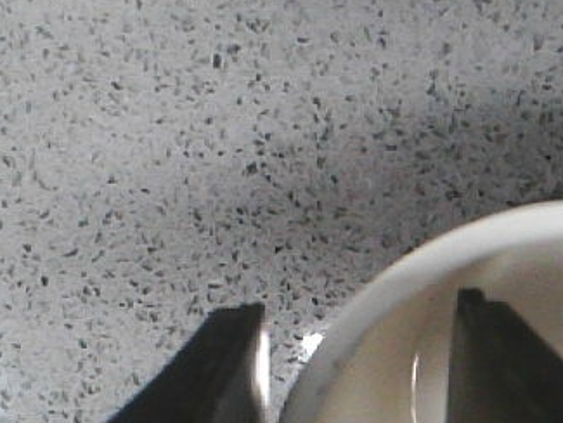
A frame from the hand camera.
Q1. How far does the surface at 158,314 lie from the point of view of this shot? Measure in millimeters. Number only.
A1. 223

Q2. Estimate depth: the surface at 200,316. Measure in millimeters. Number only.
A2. 220

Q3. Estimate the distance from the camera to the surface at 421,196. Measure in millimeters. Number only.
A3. 202

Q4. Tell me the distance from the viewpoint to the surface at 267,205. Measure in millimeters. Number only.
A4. 213

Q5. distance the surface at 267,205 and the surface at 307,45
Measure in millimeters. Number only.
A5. 41

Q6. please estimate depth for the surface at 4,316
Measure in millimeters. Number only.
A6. 235

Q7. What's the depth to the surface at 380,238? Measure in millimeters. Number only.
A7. 205

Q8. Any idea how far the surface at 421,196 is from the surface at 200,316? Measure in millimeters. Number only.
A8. 64

